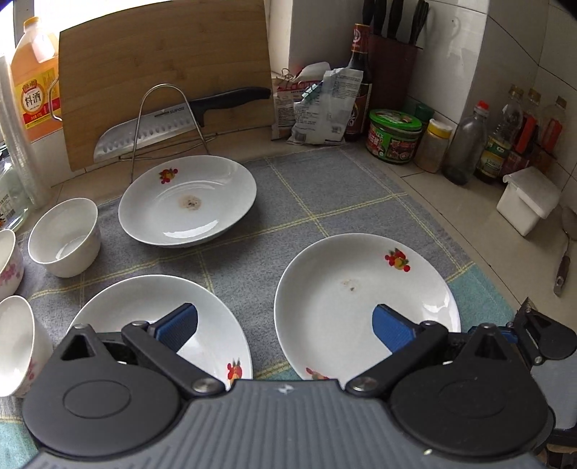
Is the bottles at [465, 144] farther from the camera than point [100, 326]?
Yes.
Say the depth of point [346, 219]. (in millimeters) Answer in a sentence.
The depth of point [346, 219] is 346 millimeters.
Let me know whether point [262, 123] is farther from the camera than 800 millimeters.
No.
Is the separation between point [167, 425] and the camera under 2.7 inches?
Yes.
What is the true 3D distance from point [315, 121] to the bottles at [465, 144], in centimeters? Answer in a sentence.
The bottles at [465, 144] lies at a distance from point [315, 121] of about 28.5 centimeters.
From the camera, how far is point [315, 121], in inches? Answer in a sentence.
From the viewpoint of this photo, point [315, 121] is 17.7 inches away.
